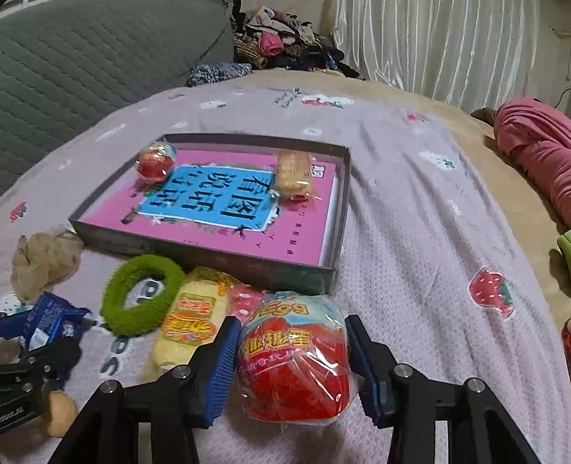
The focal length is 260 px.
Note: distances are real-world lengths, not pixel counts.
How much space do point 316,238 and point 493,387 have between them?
0.670ft

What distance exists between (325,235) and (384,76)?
2.333 m

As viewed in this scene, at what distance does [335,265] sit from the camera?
7.00 inches

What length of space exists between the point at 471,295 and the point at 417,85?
8.087ft

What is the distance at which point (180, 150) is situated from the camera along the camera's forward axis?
1.273 ft

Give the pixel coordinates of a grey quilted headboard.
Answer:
(66,68)

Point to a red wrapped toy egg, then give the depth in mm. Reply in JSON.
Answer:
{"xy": [295, 360], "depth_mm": 80}

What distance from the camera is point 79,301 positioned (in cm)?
17.4

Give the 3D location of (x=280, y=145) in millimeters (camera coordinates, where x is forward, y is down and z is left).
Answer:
(360, -125, 8)

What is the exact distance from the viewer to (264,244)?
231 millimetres

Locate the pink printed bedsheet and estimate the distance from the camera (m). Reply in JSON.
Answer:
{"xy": [421, 235], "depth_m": 0.246}

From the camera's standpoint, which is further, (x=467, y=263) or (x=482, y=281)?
(x=467, y=263)

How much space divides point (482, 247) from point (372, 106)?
0.555m

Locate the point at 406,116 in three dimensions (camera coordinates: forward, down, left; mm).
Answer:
(605, -328, -328)

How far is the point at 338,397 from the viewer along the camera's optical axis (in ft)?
0.237

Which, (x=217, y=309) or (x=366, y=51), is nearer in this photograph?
(x=217, y=309)

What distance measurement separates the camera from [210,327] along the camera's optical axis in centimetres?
14.3

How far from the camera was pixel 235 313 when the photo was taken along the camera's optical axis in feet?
0.595

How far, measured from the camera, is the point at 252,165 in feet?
1.137

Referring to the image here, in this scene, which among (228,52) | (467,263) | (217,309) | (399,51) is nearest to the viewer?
(217,309)
